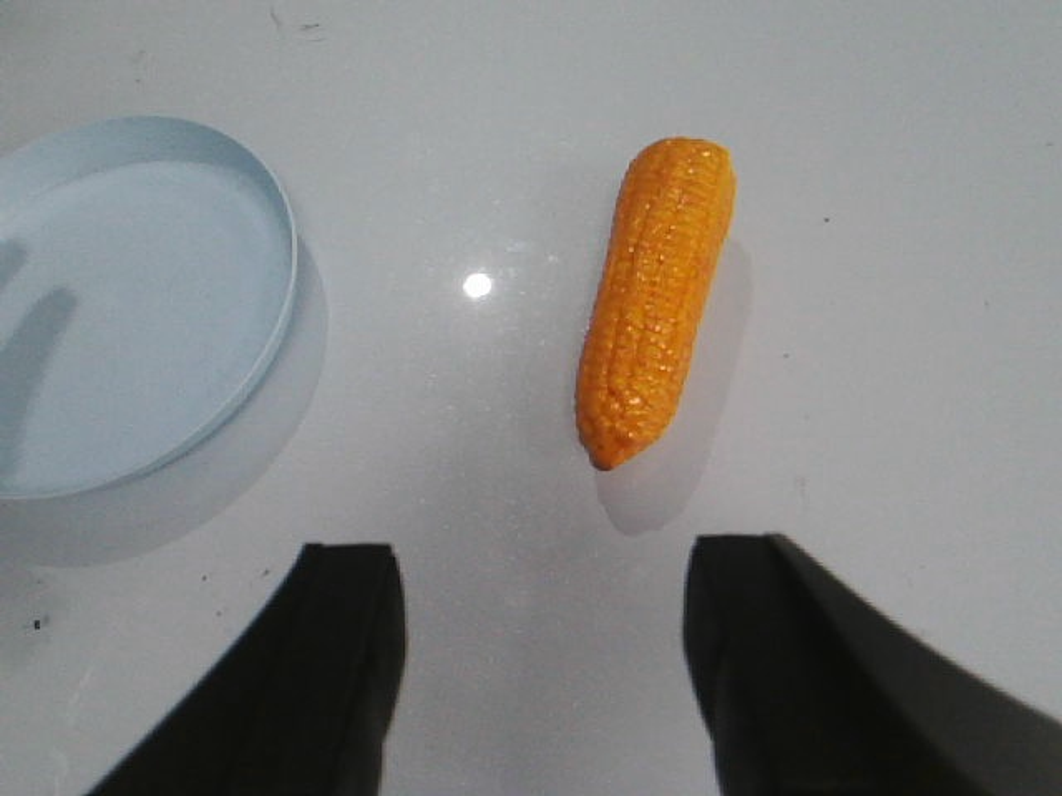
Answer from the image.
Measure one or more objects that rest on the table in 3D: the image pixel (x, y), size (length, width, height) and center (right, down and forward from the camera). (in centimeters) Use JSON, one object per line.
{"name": "orange toy corn", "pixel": [672, 214], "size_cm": [12.5, 4.1, 4.5], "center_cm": [4.6, -3.3, 30.9]}

